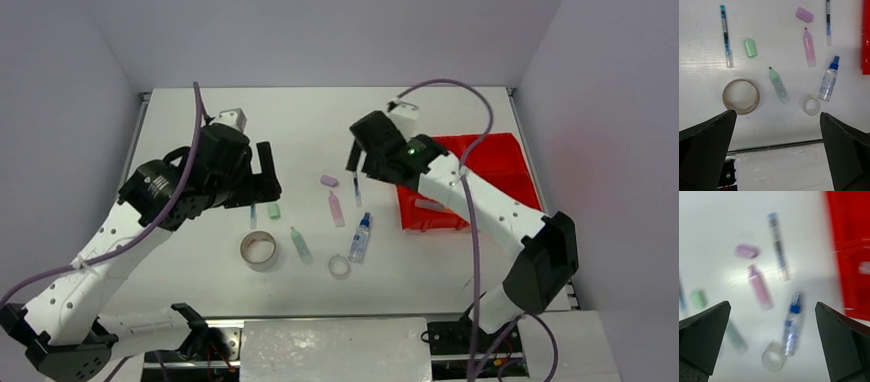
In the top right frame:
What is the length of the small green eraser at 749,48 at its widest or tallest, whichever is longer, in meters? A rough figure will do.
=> Approximately 0.05 meters.
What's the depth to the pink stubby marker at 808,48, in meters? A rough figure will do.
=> Approximately 0.42 meters.
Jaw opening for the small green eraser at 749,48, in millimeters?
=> Approximately 26 millimeters.
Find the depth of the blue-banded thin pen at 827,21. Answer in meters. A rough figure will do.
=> Approximately 0.42 meters.
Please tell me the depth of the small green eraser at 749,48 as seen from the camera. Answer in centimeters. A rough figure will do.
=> Approximately 38 centimeters.
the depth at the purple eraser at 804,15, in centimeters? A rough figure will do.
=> Approximately 40 centimeters.
